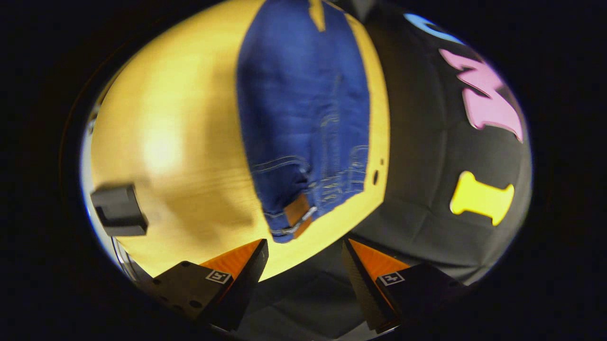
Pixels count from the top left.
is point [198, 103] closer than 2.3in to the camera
nope
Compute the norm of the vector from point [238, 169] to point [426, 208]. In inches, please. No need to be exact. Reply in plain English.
The distance is about 24in.
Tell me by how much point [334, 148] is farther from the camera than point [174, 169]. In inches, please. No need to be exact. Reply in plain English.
It's 6in deeper.
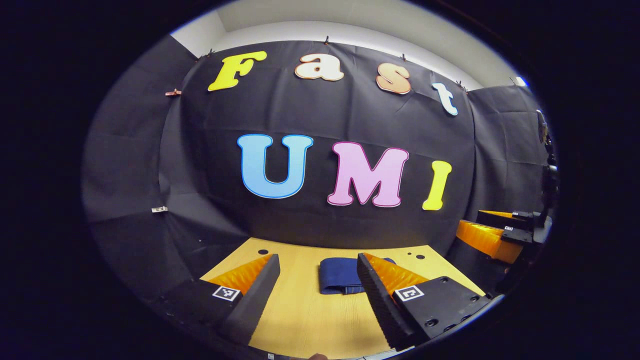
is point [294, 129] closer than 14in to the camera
nope
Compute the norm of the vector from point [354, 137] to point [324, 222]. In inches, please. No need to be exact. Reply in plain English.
The distance is about 18in.
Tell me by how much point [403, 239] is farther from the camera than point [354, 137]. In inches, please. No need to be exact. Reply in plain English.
It's 5in deeper.
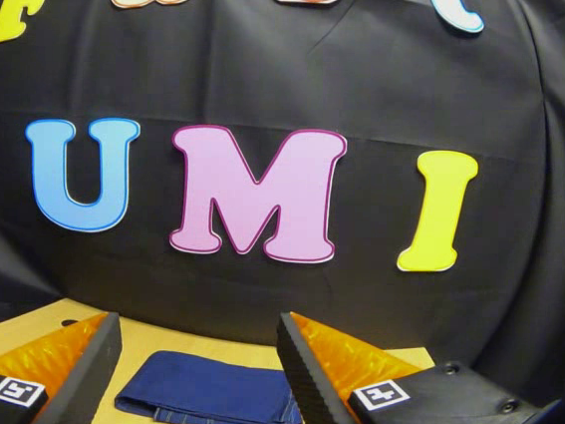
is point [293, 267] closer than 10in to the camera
nope
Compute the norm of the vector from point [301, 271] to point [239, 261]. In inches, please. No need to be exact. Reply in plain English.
The distance is about 5in.
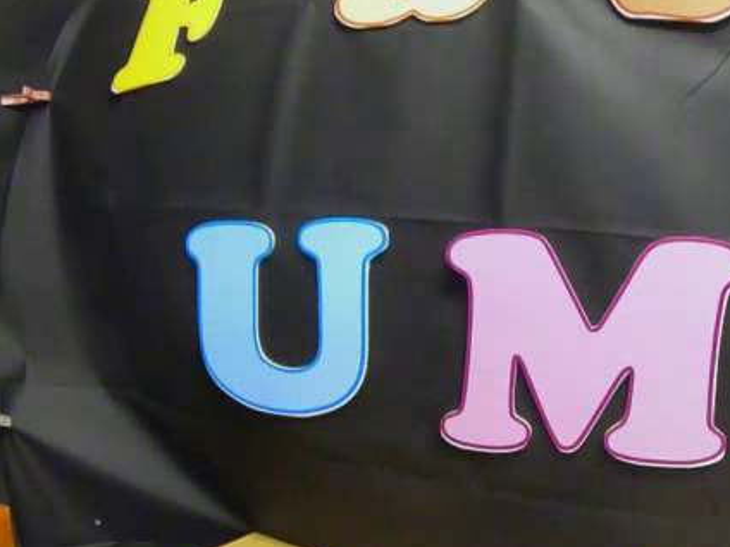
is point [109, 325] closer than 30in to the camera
nope
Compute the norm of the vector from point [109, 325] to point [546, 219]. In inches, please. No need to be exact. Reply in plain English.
The distance is about 31in.
